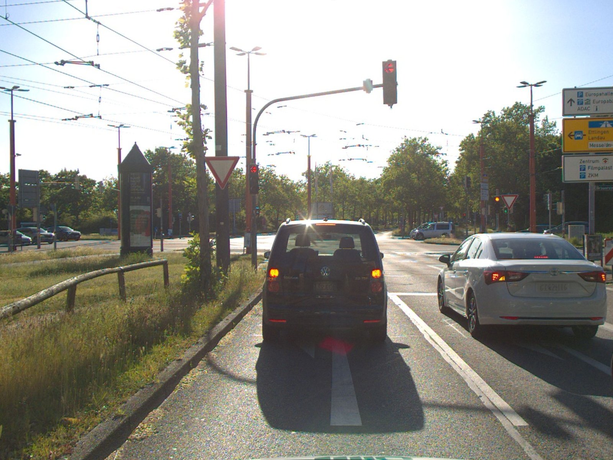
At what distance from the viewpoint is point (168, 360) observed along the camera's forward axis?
643cm

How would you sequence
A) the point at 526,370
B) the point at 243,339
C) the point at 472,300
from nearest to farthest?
1. the point at 526,370
2. the point at 243,339
3. the point at 472,300

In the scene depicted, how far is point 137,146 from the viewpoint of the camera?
3078 centimetres

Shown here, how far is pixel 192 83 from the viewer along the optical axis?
40.4 feet

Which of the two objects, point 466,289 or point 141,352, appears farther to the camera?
point 466,289

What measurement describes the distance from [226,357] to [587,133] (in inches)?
744

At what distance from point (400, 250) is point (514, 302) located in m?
33.9

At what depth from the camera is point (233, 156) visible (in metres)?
14.6

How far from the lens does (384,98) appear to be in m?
16.8

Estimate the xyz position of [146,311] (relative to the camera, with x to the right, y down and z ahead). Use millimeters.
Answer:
(-2199, 1075, 8633)

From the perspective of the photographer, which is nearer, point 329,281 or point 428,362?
point 428,362

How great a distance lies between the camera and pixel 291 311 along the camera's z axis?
7936 mm

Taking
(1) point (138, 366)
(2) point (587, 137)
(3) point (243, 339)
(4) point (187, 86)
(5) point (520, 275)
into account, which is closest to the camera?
(1) point (138, 366)

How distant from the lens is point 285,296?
800cm

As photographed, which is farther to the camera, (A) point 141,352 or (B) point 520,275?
(B) point 520,275

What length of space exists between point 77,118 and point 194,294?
43.5 feet

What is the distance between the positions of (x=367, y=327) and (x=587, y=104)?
1758 centimetres

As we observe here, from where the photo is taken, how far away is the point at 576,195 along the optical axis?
6778 cm

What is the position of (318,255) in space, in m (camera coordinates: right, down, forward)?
(0.19, 0.39, 9.83)

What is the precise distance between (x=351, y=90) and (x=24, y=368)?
13.6 metres

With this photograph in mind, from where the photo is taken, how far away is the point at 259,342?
8.36m

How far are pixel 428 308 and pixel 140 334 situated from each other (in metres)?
6.24

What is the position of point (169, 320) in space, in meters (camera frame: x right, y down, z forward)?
(-1.89, 1.19, 8.64)
